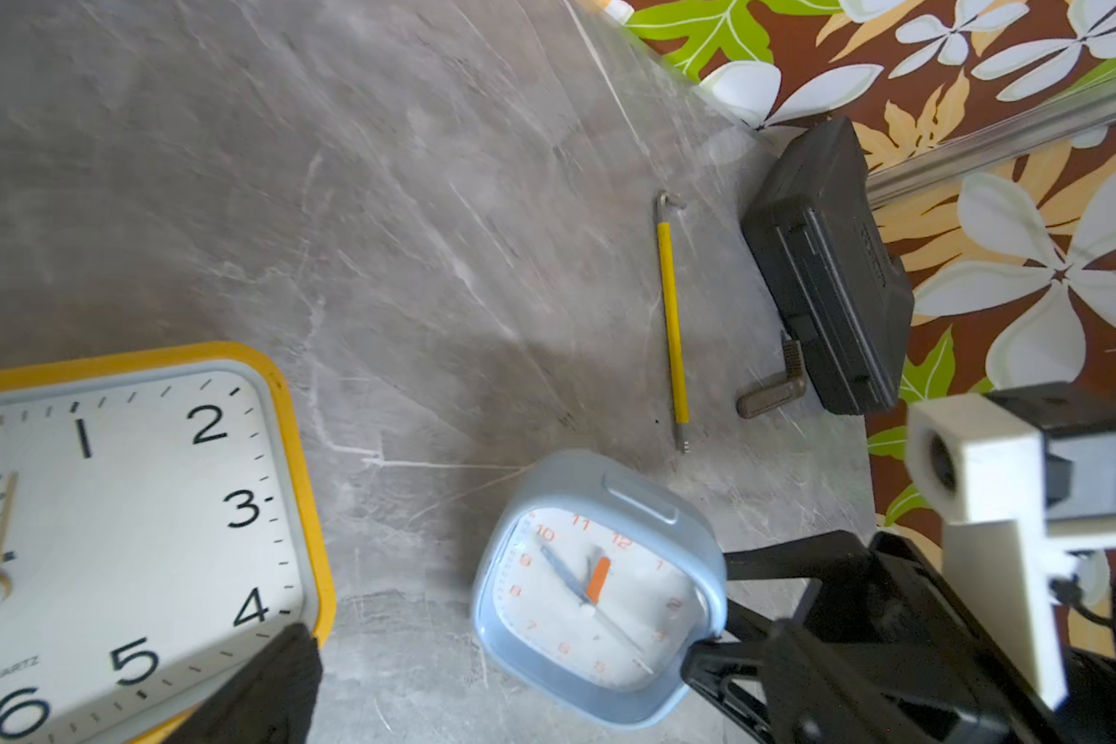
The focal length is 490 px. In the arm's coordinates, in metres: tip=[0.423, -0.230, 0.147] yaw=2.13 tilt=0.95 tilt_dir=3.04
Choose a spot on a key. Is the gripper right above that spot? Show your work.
Key: pixel (671, 321)
Where the gripper would land: (320, 574)
Offset right in the picture ≈ 0.228 m
Offset up in the picture ≈ 0.145 m
Picture right, in the arm's axes = (cos(yaw), sin(yaw)) = (cos(2.13), sin(2.13)) = (-0.531, 0.848)
Picture up, in the arm's axes = (-sin(yaw), cos(yaw)) = (-0.848, -0.531)
Move = offset right × picture right + offset up × picture up = 0.228 × (-0.531, 0.848) + 0.145 × (-0.848, -0.531) = (-0.244, 0.116) m
Target = tip + move = (0.423, -0.230) + (-0.244, 0.116) = (0.179, -0.114) m
Length of the move = √((-0.244)² + 0.116²) = 0.270 m
Lined up (within 0.02 m)? 0.270 ≥ 0.02, so no
